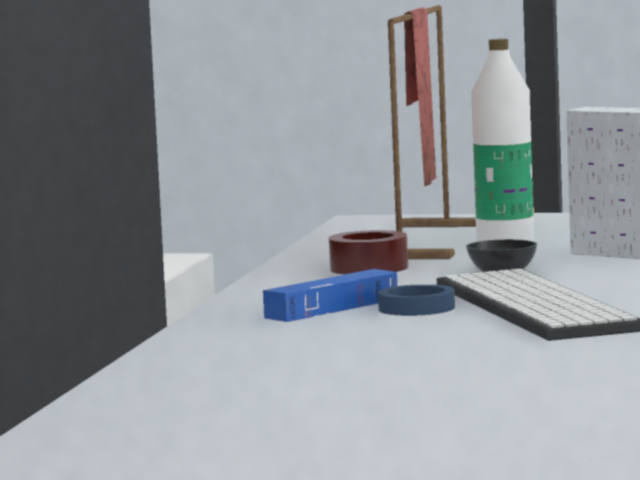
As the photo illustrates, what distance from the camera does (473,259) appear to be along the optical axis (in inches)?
134.65

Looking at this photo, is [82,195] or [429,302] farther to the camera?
[82,195]

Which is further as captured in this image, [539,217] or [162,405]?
[539,217]

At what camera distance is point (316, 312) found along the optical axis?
124.76 inches

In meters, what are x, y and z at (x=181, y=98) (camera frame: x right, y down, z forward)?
(-0.404, -0.413, 7.086)

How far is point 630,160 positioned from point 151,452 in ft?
4.103

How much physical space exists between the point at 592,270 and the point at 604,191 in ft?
0.501

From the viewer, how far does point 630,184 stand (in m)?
3.497

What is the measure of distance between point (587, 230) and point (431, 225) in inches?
16.26

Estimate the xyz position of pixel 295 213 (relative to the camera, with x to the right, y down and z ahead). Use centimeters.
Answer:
(-7.0, -7.5, 689.2)

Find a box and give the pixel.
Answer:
[326, 295]

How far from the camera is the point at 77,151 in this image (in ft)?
12.326

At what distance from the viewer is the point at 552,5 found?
16.107 ft

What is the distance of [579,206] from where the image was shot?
3.558 metres

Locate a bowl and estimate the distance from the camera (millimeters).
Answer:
(501,254), 3389 millimeters

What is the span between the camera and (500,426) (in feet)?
8.201

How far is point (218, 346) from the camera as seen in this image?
9.829 ft

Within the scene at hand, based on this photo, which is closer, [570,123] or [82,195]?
[570,123]

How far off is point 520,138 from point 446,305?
575mm
